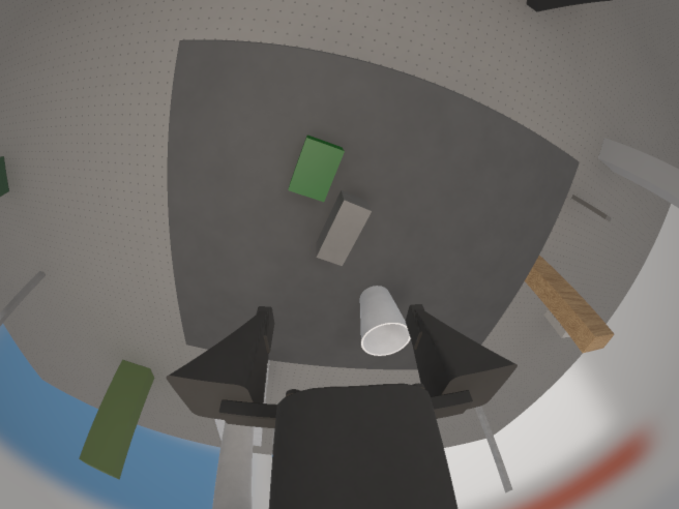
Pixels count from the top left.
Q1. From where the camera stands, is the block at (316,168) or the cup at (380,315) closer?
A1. The block

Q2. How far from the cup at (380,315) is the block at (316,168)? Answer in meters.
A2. 0.240 m

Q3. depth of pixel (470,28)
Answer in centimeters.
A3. 93.1 cm

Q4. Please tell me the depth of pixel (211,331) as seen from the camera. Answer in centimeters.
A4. 53.3 cm

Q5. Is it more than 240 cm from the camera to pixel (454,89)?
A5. No

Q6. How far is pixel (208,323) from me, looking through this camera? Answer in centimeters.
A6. 51.9 cm

